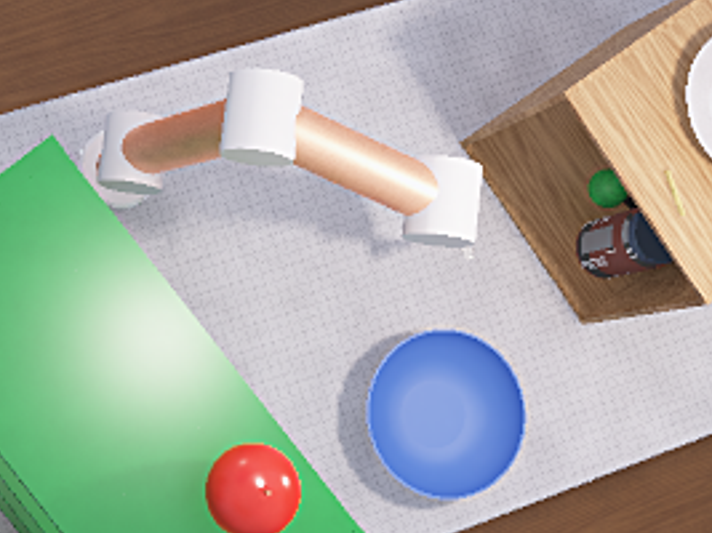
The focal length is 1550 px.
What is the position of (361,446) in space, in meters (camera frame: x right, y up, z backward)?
(0.005, -0.195, -1.711)

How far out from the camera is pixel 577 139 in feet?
6.00

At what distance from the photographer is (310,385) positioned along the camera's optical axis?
1700mm

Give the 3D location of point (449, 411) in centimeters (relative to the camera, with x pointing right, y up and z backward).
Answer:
(10.1, -16.0, -174.4)

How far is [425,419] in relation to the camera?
173.4cm

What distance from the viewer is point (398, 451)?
171.4 centimetres

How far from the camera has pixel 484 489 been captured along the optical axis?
1704 mm

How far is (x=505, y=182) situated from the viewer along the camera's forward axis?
1.79 m

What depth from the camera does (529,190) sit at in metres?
1.80

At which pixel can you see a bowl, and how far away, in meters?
(446, 414), 1.742 meters

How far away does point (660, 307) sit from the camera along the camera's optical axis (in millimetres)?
1645
